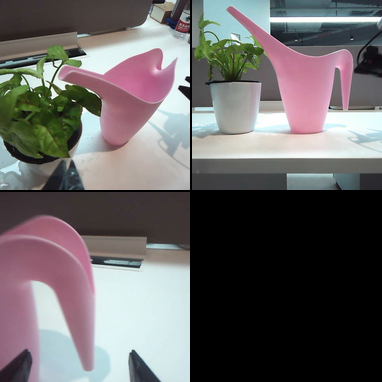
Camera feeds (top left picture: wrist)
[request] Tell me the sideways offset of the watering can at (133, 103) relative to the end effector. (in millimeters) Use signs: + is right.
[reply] 87
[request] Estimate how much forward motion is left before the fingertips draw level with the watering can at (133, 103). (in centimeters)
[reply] 19.0
